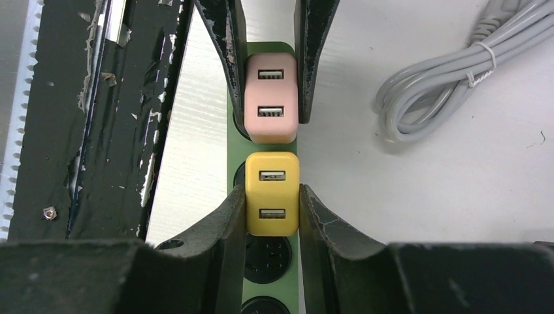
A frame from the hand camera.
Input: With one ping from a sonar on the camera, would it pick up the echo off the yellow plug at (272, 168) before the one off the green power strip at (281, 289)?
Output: yes
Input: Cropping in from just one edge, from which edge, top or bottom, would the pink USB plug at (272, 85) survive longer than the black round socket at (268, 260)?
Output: bottom
